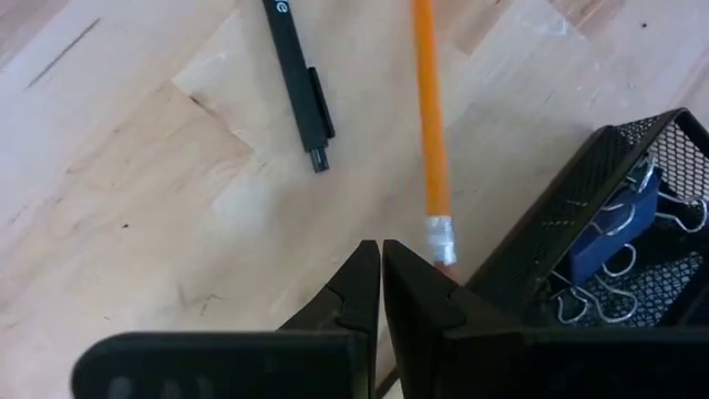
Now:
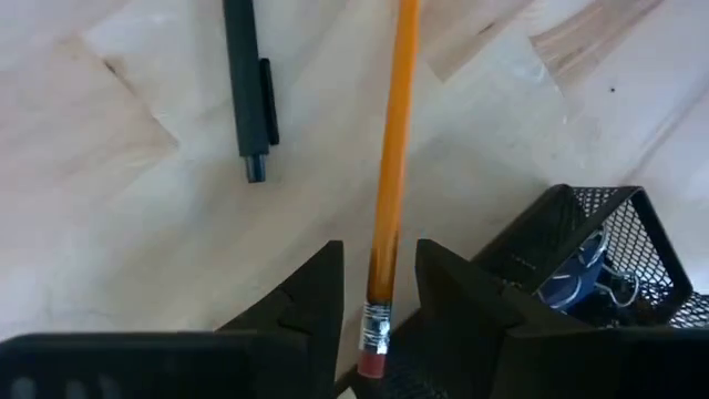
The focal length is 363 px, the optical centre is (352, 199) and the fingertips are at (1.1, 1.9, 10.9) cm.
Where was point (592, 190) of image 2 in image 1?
[635, 123]
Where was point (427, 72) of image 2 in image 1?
[453, 51]
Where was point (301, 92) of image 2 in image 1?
[346, 91]
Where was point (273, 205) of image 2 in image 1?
[339, 188]
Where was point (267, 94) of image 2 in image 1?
[319, 98]
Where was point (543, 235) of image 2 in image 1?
[591, 174]
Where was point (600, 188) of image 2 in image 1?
[643, 120]
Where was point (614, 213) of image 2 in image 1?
[658, 138]
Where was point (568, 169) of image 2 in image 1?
[611, 110]
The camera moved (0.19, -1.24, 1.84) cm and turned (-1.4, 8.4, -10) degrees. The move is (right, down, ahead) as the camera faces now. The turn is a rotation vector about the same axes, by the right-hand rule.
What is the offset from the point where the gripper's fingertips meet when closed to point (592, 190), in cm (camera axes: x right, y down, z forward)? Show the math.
Match in image 1: (635, 123)
Lens distortion: small
Without the rotation = (635, 123) rotated by (1.4, -8.4, 10) degrees = (567, 163)
Shift in y = 163 - 190 = -27 px
Pixels from centre = 163 - 199 = -36 px
Depth = (focal length * move down - pixels from centre * move ahead) / shift = (363 * (-1.24) - (-36) * 1.84) / (-27) = (-450.12 - (-66.24)) / (-27) = -383.88 / (-27) = 14.2 cm
Right of the camera = (x - centre x) * depth / focal length = (592 - 352) * 14.2 / 363 = 9.4 cm
Down from the camera = (y - centre y) * depth / focal length = (190 - 199) * 14.2 / 363 = -0.4 cm
Offset = (right, down, depth) - fingertips = (9.4, -0.4, 14.2) - (1.1, 1.9, 10.9) = (8.3, -2.3, 3.3) cm
Between the fingers? no
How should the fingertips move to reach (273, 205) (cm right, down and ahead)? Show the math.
Match in image 1: (339, 188)
Lens distortion: small
Without the rotation = (339, 188) rotated by (1.4, -8.4, 10) degrees = (288, 172)
Shift in y = 172 - 205 = -33 px
Pixels from centre = 172 - 199 = -27 px
Depth = (focal length * move down - pixels from centre * move ahead) / shift = (363 * (-1.24) - (-27) * 1.84) / (-33) = (-450.12 - (-49.68)) / (-33) = -400.44 / (-33) = 12.1 cm
Right of the camera = (x - centre x) * depth / focal length = (273 - 352) * 12.1 / 363 = -2.6 cm
Down from the camera = (y - centre y) * depth / focal length = (205 - 199) * 12.1 / 363 = 0.2 cm
Offset = (right, down, depth) - fingertips = (-2.6, 0.2, 12.1) - (1.1, 1.9, 10.9) = (-3.7, -1.7, 1.2) cm
Between the fingers? no
